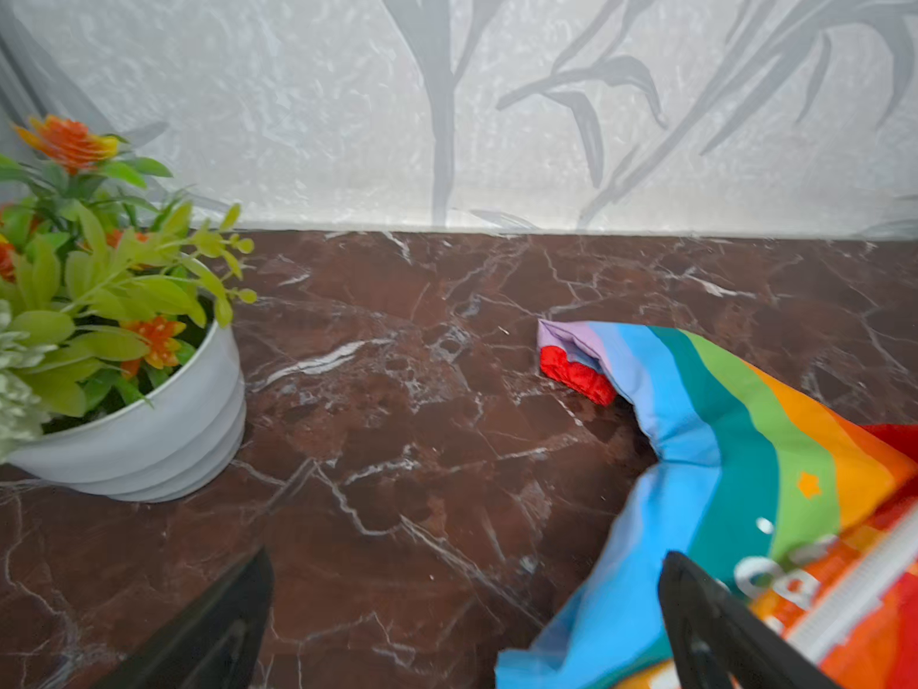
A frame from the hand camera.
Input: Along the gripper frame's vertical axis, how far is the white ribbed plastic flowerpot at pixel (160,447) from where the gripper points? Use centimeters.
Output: The TCP, moving up or down in gripper coordinates to center on the white ribbed plastic flowerpot at pixel (160,447), needs to go 5.0 centimeters down.
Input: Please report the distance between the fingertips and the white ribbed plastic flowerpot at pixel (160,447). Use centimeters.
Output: About 19.8 centimeters from the white ribbed plastic flowerpot at pixel (160,447).
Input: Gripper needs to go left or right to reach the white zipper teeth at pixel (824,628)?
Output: That's right.
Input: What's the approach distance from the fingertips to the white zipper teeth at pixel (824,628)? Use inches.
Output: Approx. 2.3 inches.
